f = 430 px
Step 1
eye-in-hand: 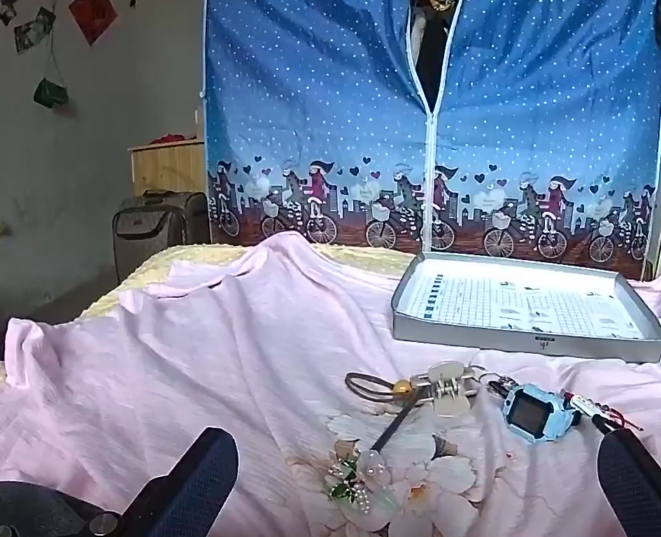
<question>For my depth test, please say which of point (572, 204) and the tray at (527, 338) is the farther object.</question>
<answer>point (572, 204)</answer>
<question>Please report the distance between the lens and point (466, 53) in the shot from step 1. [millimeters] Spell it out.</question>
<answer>one thousand one hundred twenty-eight millimetres</answer>
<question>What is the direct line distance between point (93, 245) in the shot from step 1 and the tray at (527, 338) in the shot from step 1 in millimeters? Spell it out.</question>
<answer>two thousand four hundred four millimetres</answer>
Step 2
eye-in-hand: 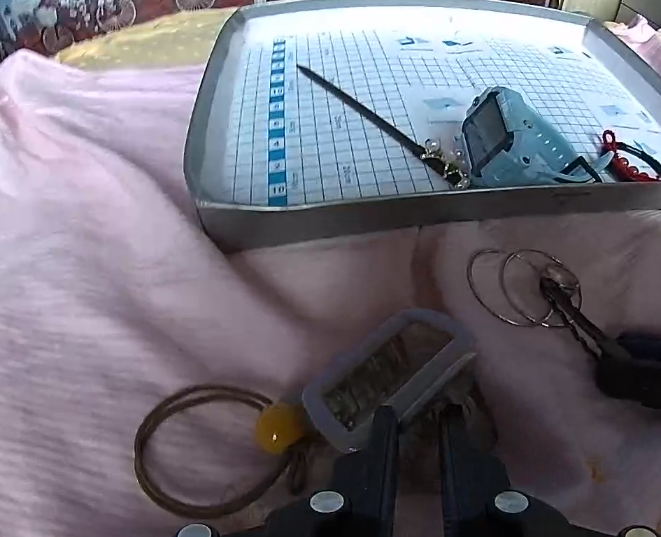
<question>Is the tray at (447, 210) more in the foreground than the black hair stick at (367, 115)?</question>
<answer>yes</answer>
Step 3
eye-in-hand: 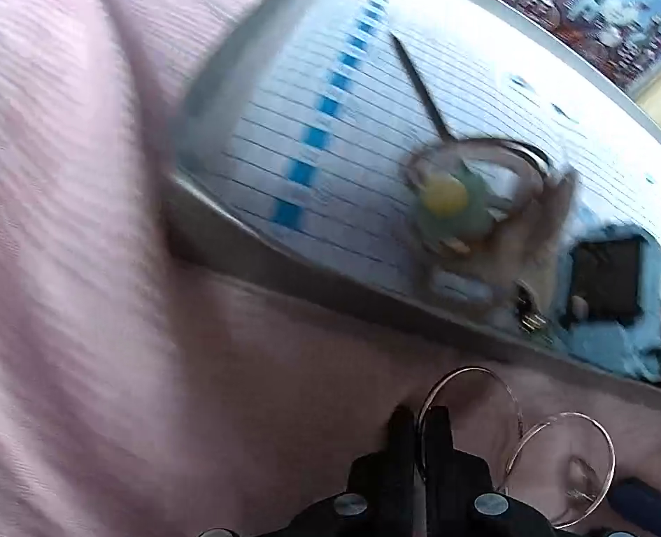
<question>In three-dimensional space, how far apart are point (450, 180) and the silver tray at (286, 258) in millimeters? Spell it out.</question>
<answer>fifty-four millimetres</answer>
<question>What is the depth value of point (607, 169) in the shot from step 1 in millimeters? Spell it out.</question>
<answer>one thousand eighty-three millimetres</answer>
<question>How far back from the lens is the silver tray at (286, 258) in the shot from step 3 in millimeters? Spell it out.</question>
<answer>one hundred four millimetres</answer>
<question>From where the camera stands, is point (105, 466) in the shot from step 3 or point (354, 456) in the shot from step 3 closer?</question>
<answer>point (105, 466) in the shot from step 3</answer>
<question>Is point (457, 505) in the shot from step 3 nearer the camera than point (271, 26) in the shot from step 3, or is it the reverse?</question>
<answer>point (457, 505) in the shot from step 3</answer>
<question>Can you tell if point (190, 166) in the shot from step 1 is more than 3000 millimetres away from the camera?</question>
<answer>no</answer>
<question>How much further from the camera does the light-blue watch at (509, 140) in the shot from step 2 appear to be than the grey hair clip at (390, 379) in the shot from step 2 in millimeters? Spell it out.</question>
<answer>thirty-eight millimetres</answer>
